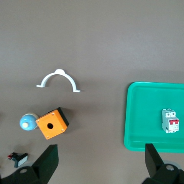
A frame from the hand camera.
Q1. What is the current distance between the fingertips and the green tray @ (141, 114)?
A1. 412mm

